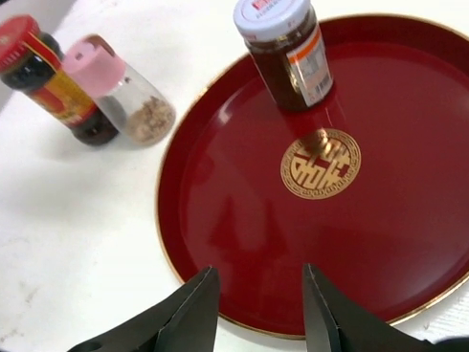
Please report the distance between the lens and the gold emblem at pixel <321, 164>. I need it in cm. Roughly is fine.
32 cm

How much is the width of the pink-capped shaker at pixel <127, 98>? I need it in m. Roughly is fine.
0.05 m

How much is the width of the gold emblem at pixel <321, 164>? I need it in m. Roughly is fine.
0.07 m

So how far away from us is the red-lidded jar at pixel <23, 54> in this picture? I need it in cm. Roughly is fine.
34 cm

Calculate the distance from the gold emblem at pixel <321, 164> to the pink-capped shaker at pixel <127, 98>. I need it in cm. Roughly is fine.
21 cm

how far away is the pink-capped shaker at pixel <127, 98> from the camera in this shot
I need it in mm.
371 mm

